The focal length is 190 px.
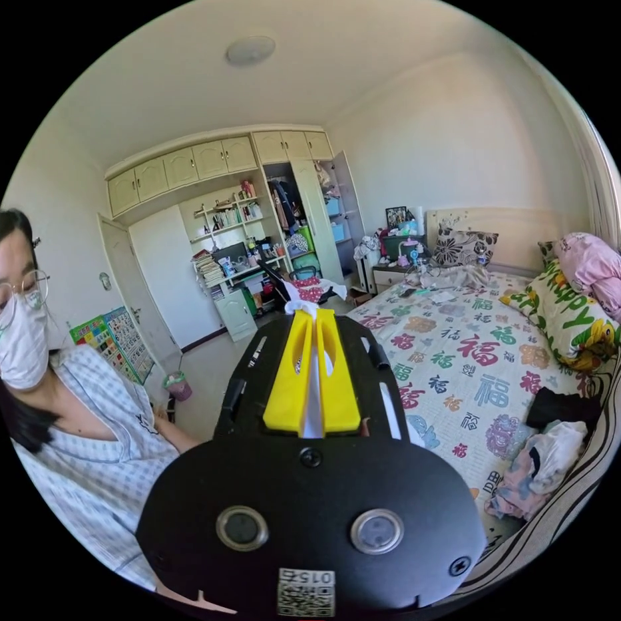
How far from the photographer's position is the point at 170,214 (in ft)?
7.69

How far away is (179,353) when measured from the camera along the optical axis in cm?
271.0

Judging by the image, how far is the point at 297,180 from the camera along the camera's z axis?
2.52 meters

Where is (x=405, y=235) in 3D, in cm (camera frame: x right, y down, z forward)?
(110.1, -87.2, 191.6)

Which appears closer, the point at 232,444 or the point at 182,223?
the point at 232,444

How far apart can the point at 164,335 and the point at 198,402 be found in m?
1.49

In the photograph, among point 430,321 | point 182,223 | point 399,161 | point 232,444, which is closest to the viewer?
point 232,444

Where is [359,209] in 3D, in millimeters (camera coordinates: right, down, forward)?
(798, -1671, 2799)

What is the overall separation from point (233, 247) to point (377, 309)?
243.0 cm

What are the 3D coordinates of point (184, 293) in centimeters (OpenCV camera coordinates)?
(-208.2, -28.3, 270.0)

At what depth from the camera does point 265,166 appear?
2.31m

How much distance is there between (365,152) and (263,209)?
1.85 metres

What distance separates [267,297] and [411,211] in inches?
99.45

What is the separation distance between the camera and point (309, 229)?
2819 millimetres

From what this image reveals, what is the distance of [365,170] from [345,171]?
0.45 meters

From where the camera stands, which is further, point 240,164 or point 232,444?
point 240,164

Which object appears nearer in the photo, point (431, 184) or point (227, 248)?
point (431, 184)

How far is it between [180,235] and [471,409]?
146.72 inches

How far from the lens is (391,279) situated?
83.90 inches

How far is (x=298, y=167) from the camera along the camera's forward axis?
2.47m

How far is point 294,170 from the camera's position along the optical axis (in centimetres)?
245.7

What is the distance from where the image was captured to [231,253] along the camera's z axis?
274.6cm

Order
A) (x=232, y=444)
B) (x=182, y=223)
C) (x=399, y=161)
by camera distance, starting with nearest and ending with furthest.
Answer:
1. (x=232, y=444)
2. (x=399, y=161)
3. (x=182, y=223)
